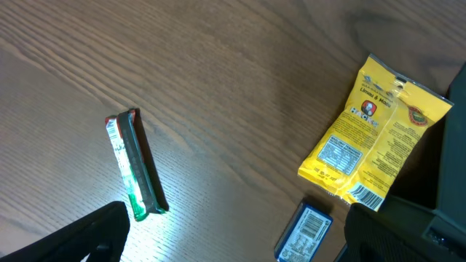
[request] Is the yellow packet's width under 5.8 in?
(A) Yes
(B) No
[reply] A
[request] What's the span of the green-ended bar along its longest direction?
(A) 5.0 in
(B) 2.2 in
(C) 3.3 in
(D) 1.4 in
[reply] A
[request] Quick one: depth of the green-ended bar?
(A) 6.3 in
(B) 20.2 in
(C) 11.3 in
[reply] C
[request] Estimate the physical length of the yellow packet from the picture.
(A) 16.9 in
(B) 6.5 in
(C) 10.5 in
(D) 4.1 in
[reply] B
